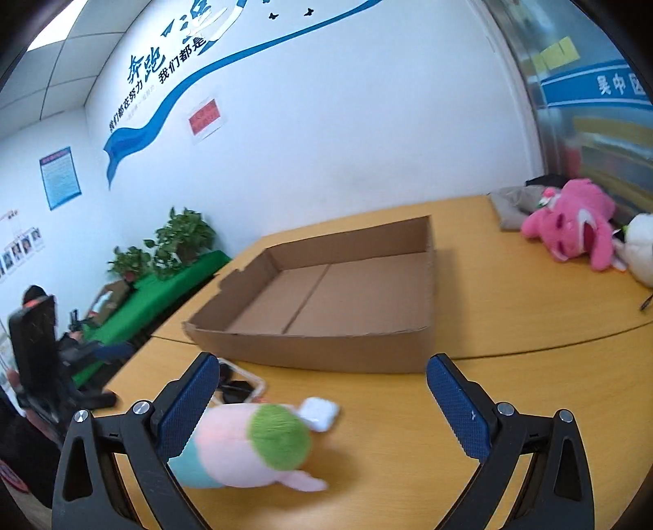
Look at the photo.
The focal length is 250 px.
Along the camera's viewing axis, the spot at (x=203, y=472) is 154mm out.
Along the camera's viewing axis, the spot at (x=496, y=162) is 683mm out.
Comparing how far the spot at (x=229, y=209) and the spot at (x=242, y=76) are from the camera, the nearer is the spot at (x=242, y=76).
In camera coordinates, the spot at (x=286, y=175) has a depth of 1038mm.
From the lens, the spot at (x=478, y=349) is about 262mm away.
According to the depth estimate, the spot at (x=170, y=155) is 1196mm from the camera.
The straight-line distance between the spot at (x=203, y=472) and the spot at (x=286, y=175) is 1093mm.
